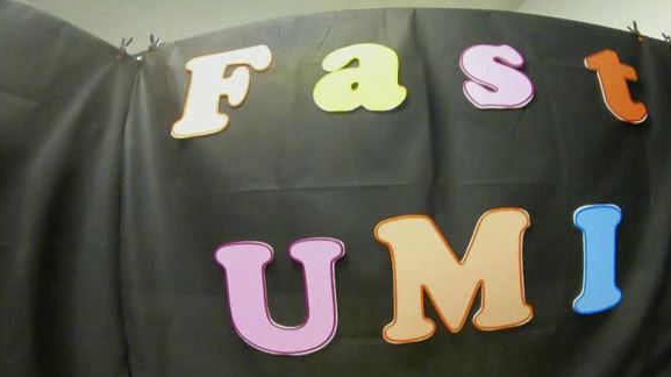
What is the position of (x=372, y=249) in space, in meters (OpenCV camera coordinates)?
(0.083, 0.154, 0.813)

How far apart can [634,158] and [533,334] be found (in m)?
0.608

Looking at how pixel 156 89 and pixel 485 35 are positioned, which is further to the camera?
pixel 156 89

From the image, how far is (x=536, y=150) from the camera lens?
32.11 inches

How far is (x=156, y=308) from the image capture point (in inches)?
33.03

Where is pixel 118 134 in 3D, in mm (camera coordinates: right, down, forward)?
(-669, -217, 1005)

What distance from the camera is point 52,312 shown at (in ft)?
2.097

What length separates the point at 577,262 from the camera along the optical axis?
28.91 inches

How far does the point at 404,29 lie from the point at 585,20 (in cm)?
83.8

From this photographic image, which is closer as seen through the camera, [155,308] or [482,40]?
[155,308]

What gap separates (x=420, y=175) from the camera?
2.775ft

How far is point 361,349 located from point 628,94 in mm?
1086

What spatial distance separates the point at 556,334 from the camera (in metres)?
0.701

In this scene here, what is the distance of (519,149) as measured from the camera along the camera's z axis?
2.702 feet

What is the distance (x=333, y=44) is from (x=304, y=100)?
227 millimetres

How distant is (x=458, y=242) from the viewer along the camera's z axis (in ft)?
2.569

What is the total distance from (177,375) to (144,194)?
1.825 feet

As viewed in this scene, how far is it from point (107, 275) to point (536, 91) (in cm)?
125.5

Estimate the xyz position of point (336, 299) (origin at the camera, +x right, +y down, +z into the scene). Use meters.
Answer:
(0.001, 0.280, 0.793)

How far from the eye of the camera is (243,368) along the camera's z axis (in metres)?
0.777

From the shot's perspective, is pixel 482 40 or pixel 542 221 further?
pixel 482 40
